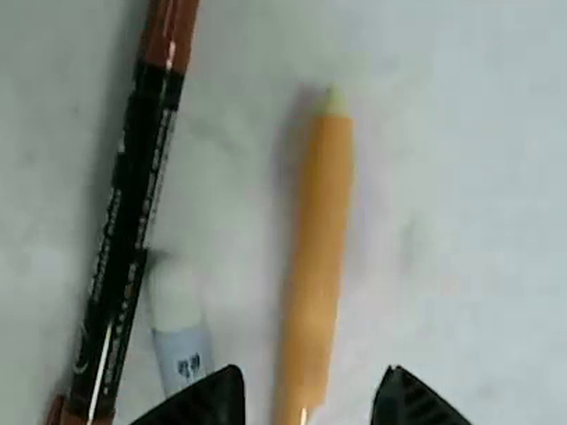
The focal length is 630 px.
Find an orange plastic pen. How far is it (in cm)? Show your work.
Position in the image: (308, 312)
Endpoints: (279, 359), (329, 364)
Size in the image = √((329 − 279)² + (364 − 359)²) = 50 px
Physical size ≈ 1.2 cm
Depth = focal length × physical size / size in the image = 630 × 1.2 / 50 = 15.1 cm
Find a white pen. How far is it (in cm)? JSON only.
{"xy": [179, 328], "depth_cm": 14.3}
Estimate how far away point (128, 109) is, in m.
0.126
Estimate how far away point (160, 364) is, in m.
0.147
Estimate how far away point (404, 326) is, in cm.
15.3
